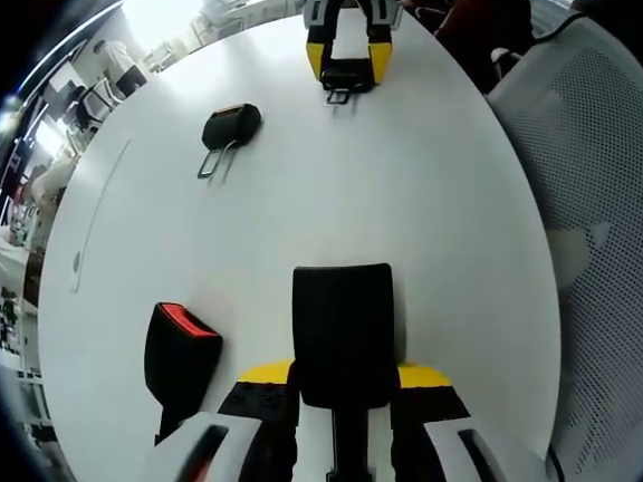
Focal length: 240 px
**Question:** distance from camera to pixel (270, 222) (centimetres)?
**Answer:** 17.5cm.

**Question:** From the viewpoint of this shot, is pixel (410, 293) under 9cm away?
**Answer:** No.

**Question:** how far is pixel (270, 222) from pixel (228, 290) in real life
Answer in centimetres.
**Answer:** 6.0cm.

